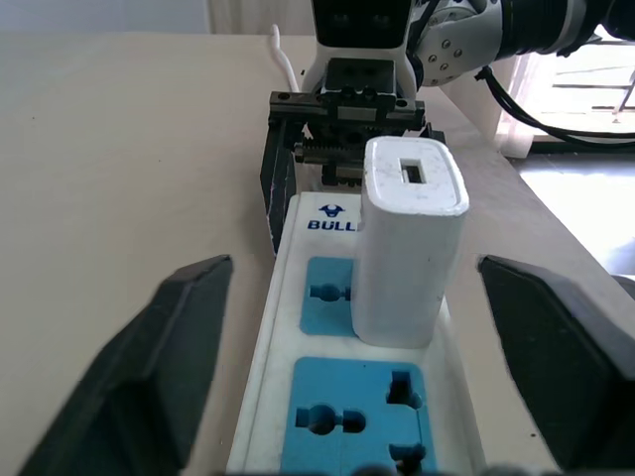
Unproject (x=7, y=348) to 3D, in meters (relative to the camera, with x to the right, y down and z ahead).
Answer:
(-0.120, 0.043, 0.150)

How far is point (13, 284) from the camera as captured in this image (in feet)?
0.577

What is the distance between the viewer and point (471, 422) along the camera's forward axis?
0.342ft

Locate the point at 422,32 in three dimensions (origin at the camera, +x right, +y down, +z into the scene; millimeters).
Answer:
(71, -141, 262)

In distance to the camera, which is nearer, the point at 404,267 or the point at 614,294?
the point at 404,267

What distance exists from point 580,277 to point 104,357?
211 millimetres

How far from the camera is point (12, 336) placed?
0.505ft

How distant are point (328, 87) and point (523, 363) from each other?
0.519 feet

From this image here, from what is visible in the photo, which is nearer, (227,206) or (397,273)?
(397,273)

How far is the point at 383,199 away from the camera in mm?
100

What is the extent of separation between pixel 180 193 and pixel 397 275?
17.0 cm

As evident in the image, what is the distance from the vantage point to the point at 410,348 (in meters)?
0.122

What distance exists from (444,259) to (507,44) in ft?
0.790

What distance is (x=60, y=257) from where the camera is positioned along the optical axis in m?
0.190

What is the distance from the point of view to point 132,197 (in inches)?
9.08

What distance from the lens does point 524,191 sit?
0.251 metres

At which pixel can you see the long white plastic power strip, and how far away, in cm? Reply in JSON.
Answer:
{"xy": [327, 397], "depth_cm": 10.7}

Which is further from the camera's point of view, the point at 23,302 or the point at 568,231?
the point at 568,231
